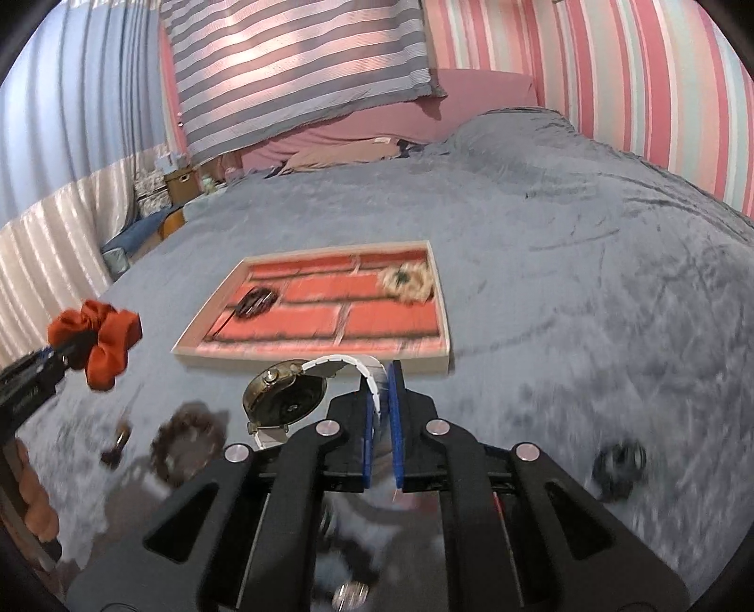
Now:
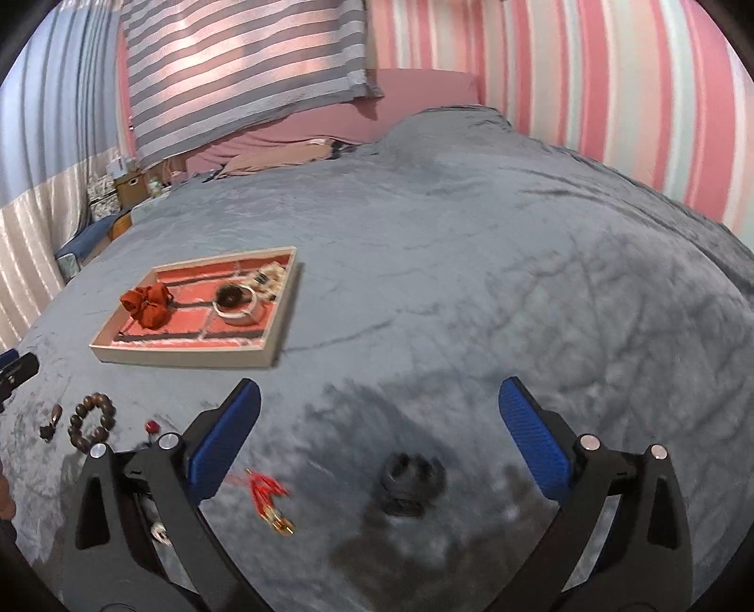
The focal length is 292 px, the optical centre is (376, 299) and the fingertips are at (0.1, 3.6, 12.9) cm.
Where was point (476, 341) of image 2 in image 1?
[632, 338]
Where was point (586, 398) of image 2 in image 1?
[716, 384]
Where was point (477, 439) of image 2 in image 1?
[653, 427]
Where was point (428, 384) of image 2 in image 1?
[607, 380]
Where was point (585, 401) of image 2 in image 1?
[716, 387]
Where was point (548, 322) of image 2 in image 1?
[682, 321]
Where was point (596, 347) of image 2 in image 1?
[717, 341]
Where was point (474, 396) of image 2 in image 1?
[643, 388]
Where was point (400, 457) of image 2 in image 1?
[617, 448]
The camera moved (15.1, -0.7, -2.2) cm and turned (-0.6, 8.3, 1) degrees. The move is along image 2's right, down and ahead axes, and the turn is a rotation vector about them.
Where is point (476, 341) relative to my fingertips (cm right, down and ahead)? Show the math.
Match in image 1: (632, 338)
Lens distortion: too large to triangulate
Depth ≈ 29.7 cm
Right of the camera ≈ 10.7 cm
Down from the camera ≈ 4.4 cm
Offset = (right, down, depth) - fingertips = (10.7, 4.4, 29.7) - (0.1, 3.6, 12.9) = (10.6, 0.8, 16.8) cm
If I closed now, would that point be between the fingertips? no
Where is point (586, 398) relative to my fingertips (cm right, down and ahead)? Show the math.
Match in image 1: (716, 384)
Lens distortion: too large to triangulate
Depth ≈ 20.0 cm
Right of the camera ≈ 18.8 cm
Down from the camera ≈ 8.9 cm
Offset = (right, down, depth) - fingertips = (18.8, 8.9, 20.0) - (0.1, 3.6, 12.9) = (18.7, 5.3, 7.1) cm
If I closed now, would that point be between the fingertips? no
